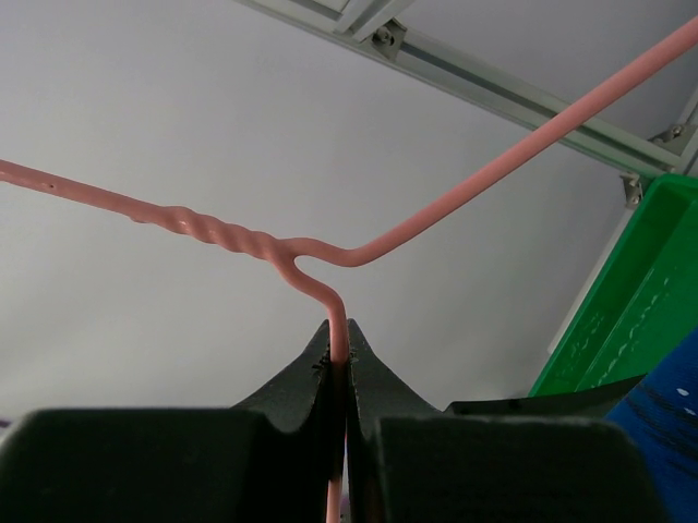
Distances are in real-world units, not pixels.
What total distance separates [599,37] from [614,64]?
1.74 inches

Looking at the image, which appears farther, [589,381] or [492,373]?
[492,373]

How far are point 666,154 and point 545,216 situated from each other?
16.0 cm

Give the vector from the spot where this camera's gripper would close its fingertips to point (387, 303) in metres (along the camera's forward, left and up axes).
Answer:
(0.501, -0.062, -0.038)

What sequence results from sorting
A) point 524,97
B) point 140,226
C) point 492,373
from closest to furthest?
point 524,97, point 140,226, point 492,373

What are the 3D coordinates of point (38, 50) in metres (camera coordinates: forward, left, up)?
(0.471, 0.346, 0.239)

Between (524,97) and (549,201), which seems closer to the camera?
(524,97)

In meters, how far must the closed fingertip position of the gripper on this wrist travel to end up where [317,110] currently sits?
0.443

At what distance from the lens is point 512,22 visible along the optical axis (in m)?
0.532

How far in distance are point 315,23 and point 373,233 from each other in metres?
0.278

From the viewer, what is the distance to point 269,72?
1.679 ft

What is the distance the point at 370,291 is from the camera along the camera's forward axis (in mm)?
638

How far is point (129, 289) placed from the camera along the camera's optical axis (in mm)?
593

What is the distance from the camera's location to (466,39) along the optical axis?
0.529 meters

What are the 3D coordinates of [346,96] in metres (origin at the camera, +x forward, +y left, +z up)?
(0.532, 0.003, 0.211)

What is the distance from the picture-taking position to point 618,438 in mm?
33

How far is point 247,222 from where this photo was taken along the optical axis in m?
0.580

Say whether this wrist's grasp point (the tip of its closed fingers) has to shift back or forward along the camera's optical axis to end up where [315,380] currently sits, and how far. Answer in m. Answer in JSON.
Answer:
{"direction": "back", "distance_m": 0.059}

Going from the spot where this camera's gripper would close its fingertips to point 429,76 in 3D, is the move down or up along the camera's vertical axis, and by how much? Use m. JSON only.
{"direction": "up", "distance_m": 0.224}

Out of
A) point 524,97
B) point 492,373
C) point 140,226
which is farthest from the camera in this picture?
point 492,373

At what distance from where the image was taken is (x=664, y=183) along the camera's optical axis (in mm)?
524

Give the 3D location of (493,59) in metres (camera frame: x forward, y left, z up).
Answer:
(0.543, -0.185, 0.264)

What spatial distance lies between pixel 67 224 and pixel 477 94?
1.739ft

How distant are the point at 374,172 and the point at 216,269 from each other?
0.257 m

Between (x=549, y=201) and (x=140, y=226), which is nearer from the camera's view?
(x=140, y=226)

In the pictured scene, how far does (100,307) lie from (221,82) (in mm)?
353

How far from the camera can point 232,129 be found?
0.531 m
